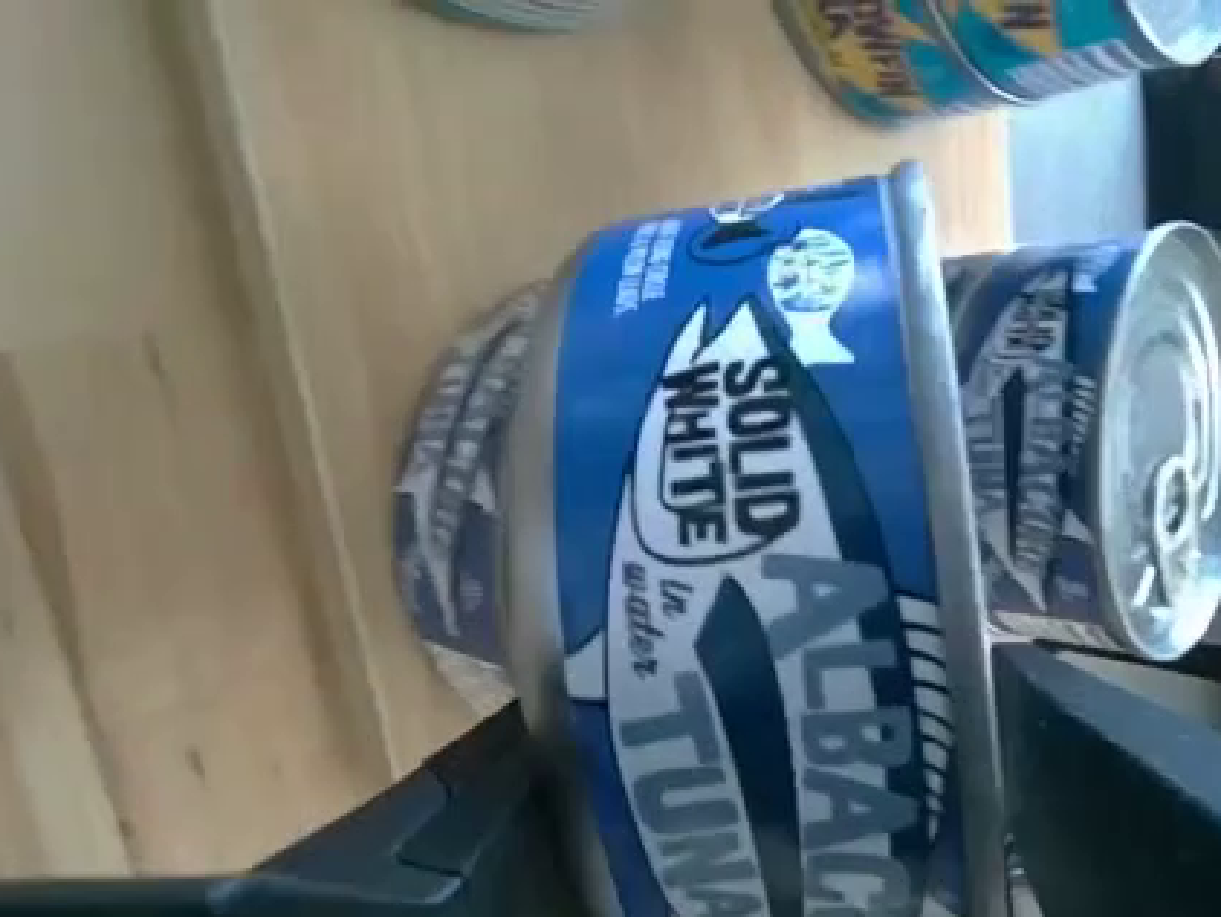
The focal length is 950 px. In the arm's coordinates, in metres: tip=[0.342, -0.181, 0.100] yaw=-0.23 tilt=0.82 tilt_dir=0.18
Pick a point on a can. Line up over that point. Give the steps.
Can: pixel (1045, 44)
Spot straight below the gripper: (396, 588)
Gap right in the image ≈ 0.079 m
Gap up in the image ≈ 0.102 m
Image right, in the arm's axes = (cos(yaw), sin(yaw)) = (cos(-0.23), sin(-0.23)) = (0.974, -0.228)
Image up, in the arm's axes = (-sin(yaw), cos(yaw)) = (0.228, 0.974)
Move = gap right × image right + gap up × image up = 0.079 × (0.974, -0.228) + 0.102 × (0.228, 0.974) = (0.100, 0.081) m
Goal = tip + move = (0.342, -0.181) + (0.100, 0.081) = (0.442, -0.100) m
Distance to move = √(0.100² + 0.081²) = 0.129 m
Lined up to begin with (within 0.02 m)? 0.129 ≥ 0.02, so no
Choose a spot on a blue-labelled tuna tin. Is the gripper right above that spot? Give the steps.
Blue-labelled tuna tin: pixel (750, 666)
Spot straight below the gripper: (396, 588)
Gap right in the image ≈ -0.028 m (measured parallel to the ground, though from here the point appears right of the landing spot)
Gap up in the image ≈ 0.008 m (measured parallel to the ground, though from here the point appears below the landing spot)
Image right, in the arm's axes = (cos(yaw), sin(yaw)) = (cos(-0.23), sin(-0.23)) = (0.974, -0.228)
Image up, in the arm's axes = (-sin(yaw), cos(yaw)) = (0.228, 0.974)
Move = gap right × image right + gap up × image up = -0.028 × (0.974, -0.228) + 0.008 × (0.228, 0.974) = (-0.025, 0.014) m
Goal = tip + move = (0.342, -0.181) + (-0.025, 0.014) = (0.317, -0.167) m
Distance to move = √((-0.025)² + 0.014²) = 0.029 m
Lined up (within 0.02 m)? 0.029 ≥ 0.02, so no
